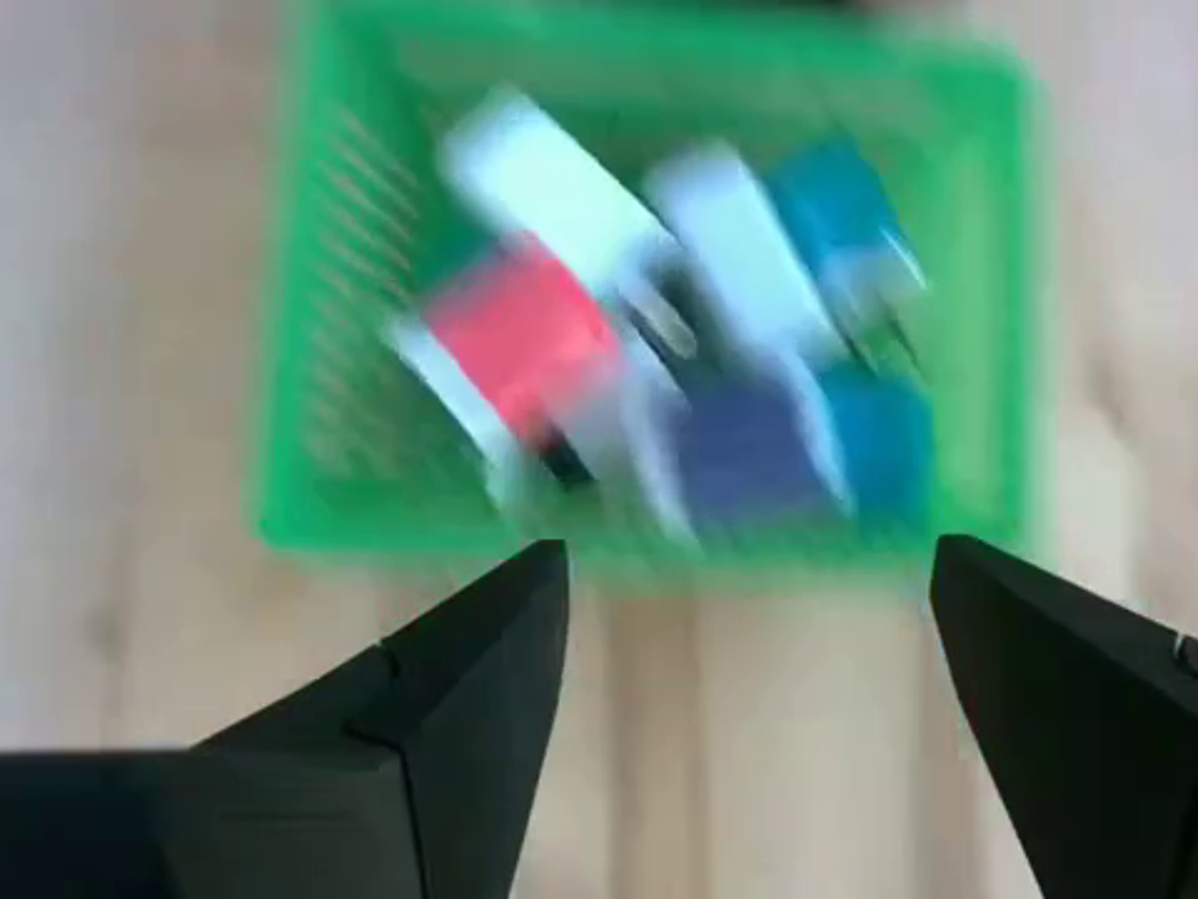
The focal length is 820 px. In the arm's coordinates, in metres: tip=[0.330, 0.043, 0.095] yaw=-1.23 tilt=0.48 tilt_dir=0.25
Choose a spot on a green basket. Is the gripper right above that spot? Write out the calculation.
Green basket: pixel (652, 78)
Going straight down, the gripper lands at: (735, 570)
Gap right in the picture ≈ -0.018 m
Gap up in the picture ≈ 0.106 m
Picture right, in the arm's axes = (cos(yaw), sin(yaw)) = (cos(-1.23), sin(-1.23)) = (0.334, -0.942)
Picture up, in the arm's axes = (-sin(yaw), cos(yaw)) = (0.942, 0.334)
Move = gap right × picture right + gap up × picture up = -0.018 × (0.334, -0.942) + 0.106 × (0.942, 0.334) = (0.094, 0.052) m
New position = tip + move = (0.330, 0.043) + (0.094, 0.052) = (0.424, 0.095) m
Length of the move = √(0.094² + 0.052²) = 0.107 m
Lined up (within 0.02 m)? 0.107 ≥ 0.02, so no
